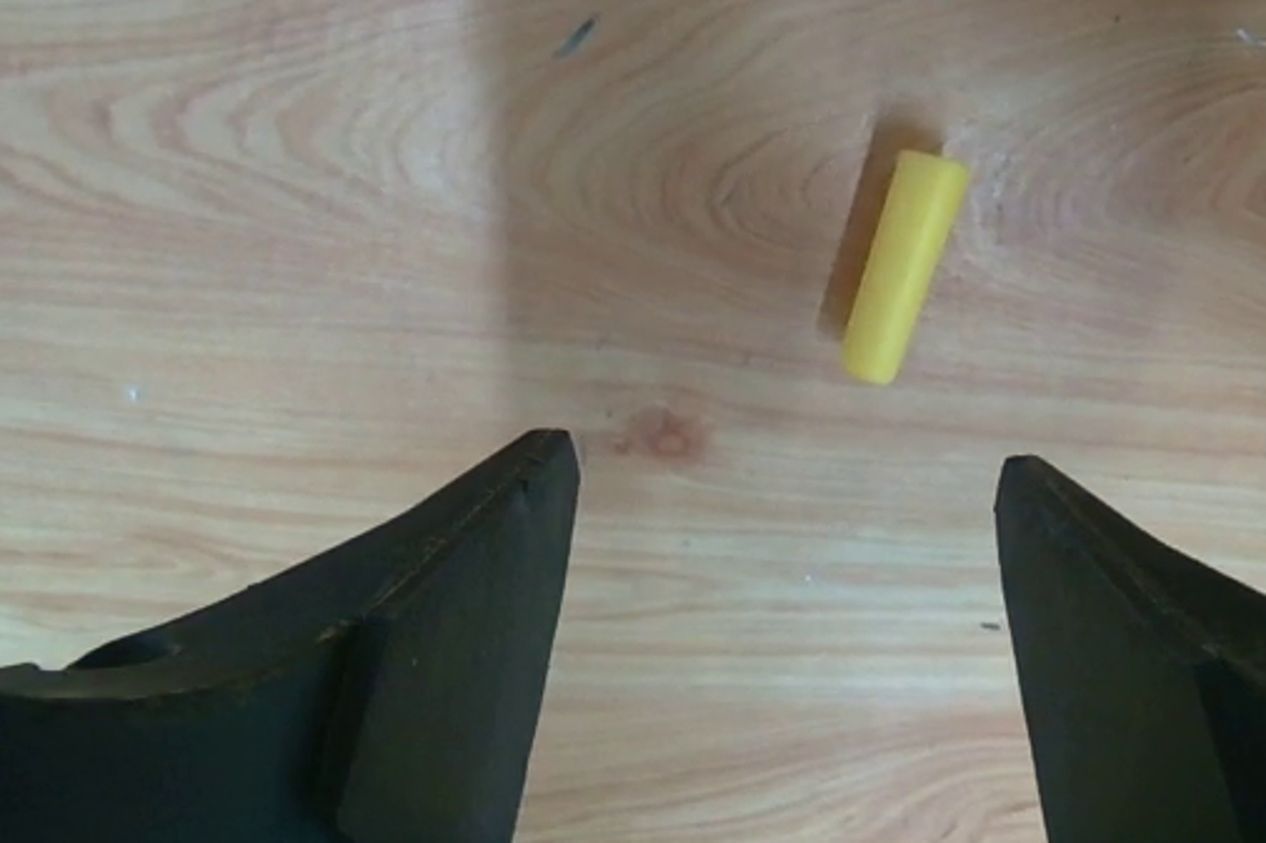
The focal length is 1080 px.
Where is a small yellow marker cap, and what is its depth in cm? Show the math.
Pixel: (926, 188)
Endpoints: (869, 380), (937, 155)
Size in pixels = sqrt((937 - 869)**2 + (380 - 155)**2) = 235 px
Real size ~ 4.1 cm
Depth = focal length * real size / size in pixels = 1080 * 4.1 / 235 = 18.8 cm
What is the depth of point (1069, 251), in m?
0.198
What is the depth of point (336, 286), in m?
0.186
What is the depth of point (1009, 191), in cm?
19.1
